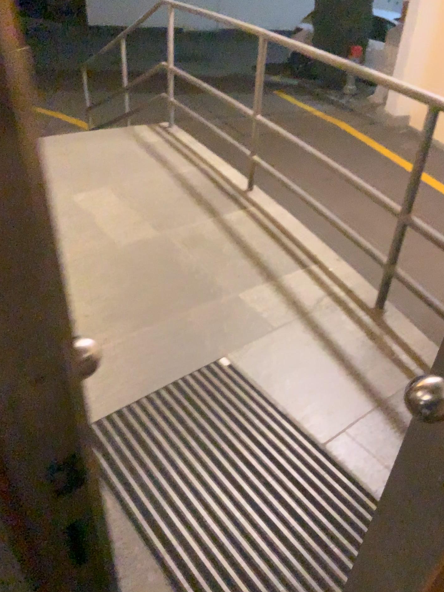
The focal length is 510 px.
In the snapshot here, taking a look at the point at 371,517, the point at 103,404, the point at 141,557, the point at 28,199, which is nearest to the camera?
the point at 28,199

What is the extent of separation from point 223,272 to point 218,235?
0.38 m

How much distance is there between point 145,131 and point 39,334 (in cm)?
413

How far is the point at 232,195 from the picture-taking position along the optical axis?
3257mm

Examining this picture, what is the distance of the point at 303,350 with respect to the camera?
6.80ft

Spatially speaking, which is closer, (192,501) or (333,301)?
(192,501)

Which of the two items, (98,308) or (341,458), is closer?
(341,458)

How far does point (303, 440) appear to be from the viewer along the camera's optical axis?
1.72 metres

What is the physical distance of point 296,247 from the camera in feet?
8.99

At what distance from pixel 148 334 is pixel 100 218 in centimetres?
108

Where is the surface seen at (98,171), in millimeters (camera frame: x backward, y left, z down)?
(-3475, 852, -859)

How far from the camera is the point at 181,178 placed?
11.3ft

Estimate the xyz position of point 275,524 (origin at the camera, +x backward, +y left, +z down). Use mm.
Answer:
(-1465, -153, 659)

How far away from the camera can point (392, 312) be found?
2.34m

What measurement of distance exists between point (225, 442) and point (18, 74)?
1588 millimetres

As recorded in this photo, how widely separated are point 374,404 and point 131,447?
2.90 ft

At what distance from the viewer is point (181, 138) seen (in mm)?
4031

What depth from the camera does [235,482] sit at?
157cm

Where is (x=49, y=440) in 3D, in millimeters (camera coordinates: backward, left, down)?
(-377, 128, 107)

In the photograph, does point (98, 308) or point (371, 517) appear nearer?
point (371, 517)

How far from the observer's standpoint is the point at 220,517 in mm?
1476

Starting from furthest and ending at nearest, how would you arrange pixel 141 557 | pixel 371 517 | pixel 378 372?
pixel 378 372, pixel 141 557, pixel 371 517

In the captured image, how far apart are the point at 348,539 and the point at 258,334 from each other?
0.91 m
